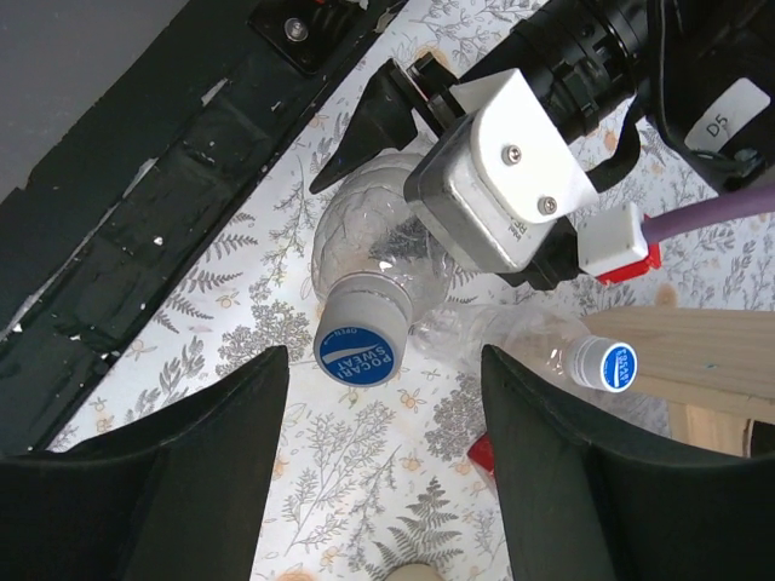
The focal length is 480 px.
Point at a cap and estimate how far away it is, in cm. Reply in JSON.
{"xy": [361, 333], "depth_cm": 14.7}
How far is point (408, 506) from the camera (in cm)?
45.6
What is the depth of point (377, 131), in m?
0.195
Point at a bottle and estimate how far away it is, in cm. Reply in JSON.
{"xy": [380, 269], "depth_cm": 17.0}
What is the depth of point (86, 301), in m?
0.353
